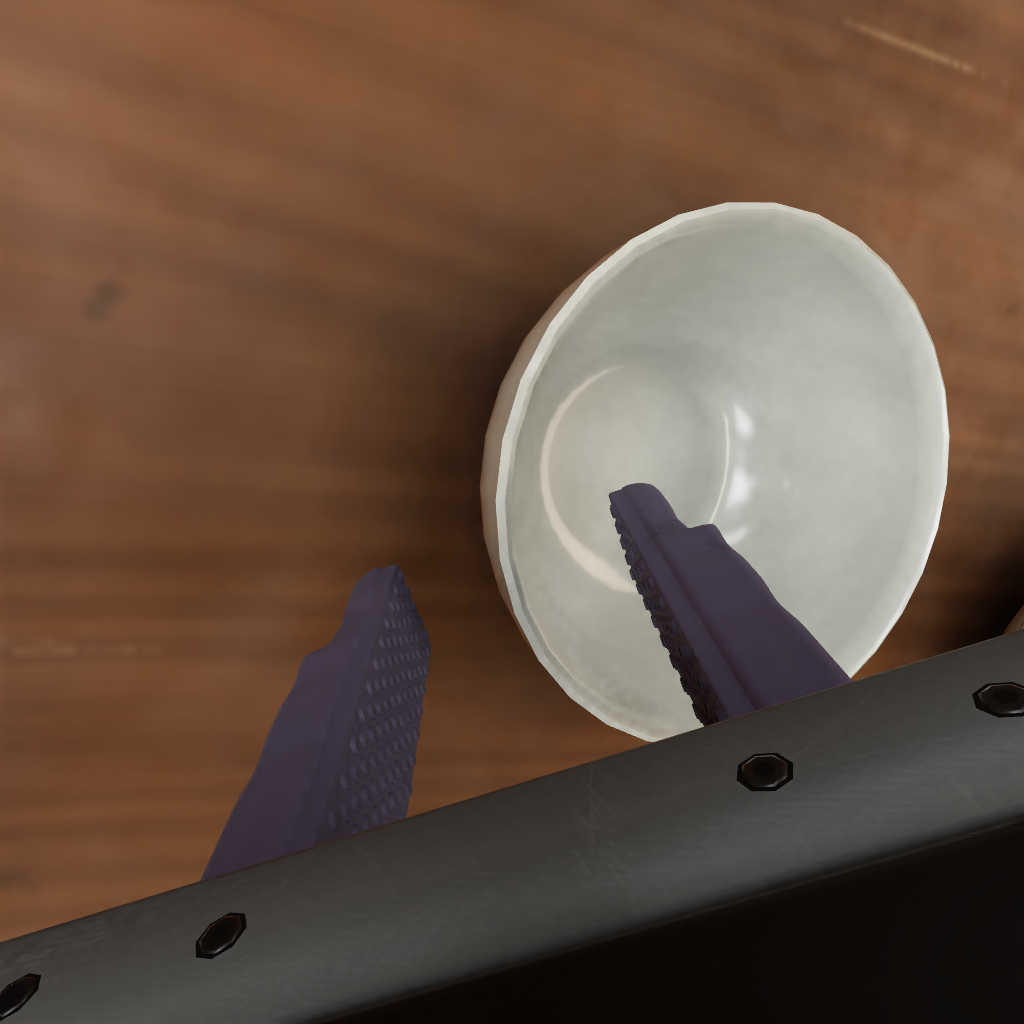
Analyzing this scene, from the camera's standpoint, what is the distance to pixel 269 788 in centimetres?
10.8

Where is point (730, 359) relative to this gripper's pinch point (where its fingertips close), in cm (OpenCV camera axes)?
(6.5, -6.1, 4.5)

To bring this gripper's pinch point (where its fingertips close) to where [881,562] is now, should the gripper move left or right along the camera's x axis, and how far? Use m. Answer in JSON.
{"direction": "right", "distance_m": 0.104}

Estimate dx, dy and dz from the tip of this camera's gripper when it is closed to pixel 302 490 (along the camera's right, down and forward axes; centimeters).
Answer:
(-5.7, -2.0, 1.8)

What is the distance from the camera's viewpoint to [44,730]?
0.19 m

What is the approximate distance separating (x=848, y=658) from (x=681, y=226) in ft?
0.41

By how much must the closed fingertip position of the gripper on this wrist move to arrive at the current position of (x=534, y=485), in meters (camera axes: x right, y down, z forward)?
(0.005, -0.022, 0.035)

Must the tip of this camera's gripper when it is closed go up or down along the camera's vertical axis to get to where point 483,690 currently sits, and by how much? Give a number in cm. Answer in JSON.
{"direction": "down", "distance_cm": 4.0}

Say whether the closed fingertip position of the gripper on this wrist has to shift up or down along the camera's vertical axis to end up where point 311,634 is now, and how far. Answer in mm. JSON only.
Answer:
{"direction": "down", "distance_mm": 20}

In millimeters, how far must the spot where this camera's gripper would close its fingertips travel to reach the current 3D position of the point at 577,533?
49

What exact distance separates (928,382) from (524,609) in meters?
0.12

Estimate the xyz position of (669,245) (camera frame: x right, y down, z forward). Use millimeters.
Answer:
(37, -63, 180)

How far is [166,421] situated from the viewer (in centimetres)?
18.8

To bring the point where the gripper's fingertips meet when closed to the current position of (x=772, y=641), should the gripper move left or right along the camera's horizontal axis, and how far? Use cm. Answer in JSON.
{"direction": "right", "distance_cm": 3.3}

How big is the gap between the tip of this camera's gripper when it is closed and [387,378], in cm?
6.5

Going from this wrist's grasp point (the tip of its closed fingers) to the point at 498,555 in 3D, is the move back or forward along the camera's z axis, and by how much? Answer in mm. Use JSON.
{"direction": "back", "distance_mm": 23}

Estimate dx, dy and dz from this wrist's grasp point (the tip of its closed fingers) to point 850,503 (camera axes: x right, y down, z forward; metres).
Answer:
(0.100, -0.017, 0.041)

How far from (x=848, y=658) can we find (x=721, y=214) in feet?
0.40

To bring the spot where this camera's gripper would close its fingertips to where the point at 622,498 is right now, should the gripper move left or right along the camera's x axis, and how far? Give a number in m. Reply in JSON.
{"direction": "right", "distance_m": 0.024}

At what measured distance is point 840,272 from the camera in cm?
19.1
